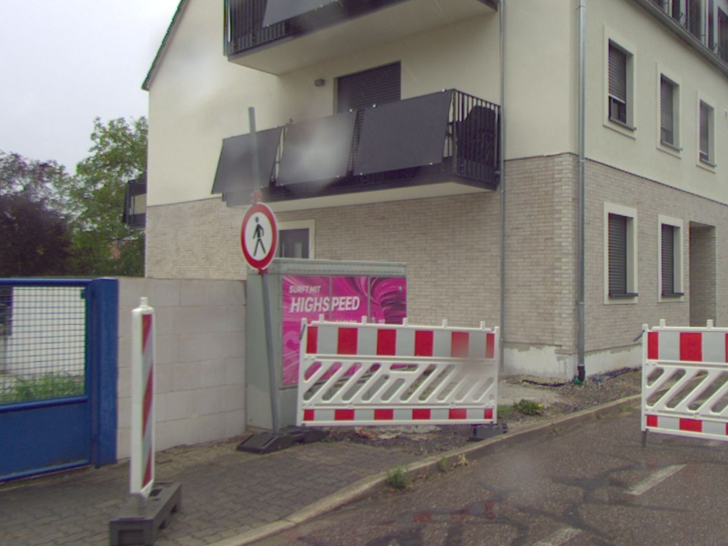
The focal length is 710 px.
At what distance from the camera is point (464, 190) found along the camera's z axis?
39.0 ft

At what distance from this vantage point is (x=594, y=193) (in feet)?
36.7

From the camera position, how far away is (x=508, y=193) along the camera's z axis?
11360 mm

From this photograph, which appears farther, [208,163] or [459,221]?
[208,163]

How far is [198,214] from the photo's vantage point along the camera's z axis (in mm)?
17167

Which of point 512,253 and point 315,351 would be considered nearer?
point 315,351

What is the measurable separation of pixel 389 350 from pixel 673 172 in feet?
31.4

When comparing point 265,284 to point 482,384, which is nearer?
point 265,284

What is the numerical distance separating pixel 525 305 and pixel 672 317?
4.39 m

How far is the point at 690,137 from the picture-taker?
14.8 m

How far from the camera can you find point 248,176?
13351 millimetres

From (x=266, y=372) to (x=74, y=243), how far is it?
126 ft

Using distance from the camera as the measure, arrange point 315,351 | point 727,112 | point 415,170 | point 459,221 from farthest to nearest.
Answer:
point 727,112 → point 459,221 → point 415,170 → point 315,351

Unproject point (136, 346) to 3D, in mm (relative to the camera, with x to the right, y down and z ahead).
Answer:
(-1971, 611, 6223)

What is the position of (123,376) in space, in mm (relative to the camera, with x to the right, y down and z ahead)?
(-2049, 851, 6124)

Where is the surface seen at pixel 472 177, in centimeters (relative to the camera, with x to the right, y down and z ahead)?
(171, -144, 1103)

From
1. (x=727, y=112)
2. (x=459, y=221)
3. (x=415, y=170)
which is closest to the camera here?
(x=415, y=170)

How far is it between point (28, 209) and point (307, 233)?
29300mm

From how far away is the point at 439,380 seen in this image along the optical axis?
10.6m

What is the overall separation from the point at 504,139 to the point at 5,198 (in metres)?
35.2

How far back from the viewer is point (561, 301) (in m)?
10.7

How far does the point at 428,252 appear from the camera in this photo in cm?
1246

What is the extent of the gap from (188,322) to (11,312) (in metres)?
1.52
